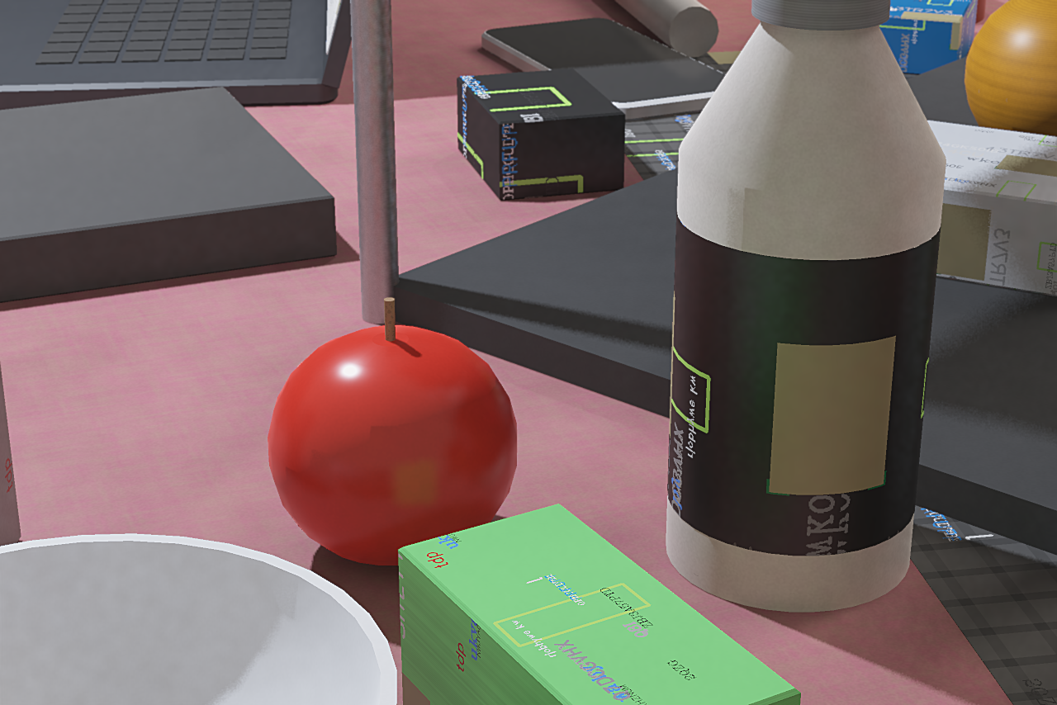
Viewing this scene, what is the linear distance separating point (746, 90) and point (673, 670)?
137mm

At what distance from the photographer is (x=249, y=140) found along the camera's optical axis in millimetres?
709

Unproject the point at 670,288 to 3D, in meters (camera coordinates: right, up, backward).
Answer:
(0.045, 0.020, -0.599)

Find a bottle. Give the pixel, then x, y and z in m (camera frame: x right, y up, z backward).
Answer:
(803, 315), at (0.060, 0.008, -0.413)

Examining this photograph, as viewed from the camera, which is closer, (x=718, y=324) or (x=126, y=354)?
(x=718, y=324)

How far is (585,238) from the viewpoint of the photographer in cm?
64.1

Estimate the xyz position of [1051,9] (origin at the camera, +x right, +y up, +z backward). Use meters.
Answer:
(0.190, 0.124, -0.688)

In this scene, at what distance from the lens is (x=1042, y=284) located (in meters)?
0.59

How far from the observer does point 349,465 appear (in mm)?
432

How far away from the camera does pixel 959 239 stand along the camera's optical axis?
599mm

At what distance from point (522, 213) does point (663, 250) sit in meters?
0.09

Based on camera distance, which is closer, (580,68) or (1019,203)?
(1019,203)

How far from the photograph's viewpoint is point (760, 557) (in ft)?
1.44

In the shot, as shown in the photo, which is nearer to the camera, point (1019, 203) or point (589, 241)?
point (1019, 203)

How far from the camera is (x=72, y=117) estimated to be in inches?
29.01

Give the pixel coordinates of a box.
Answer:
(540, 134)

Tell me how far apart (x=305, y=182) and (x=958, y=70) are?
0.33 metres

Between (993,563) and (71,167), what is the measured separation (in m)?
0.37

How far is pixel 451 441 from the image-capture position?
0.43m
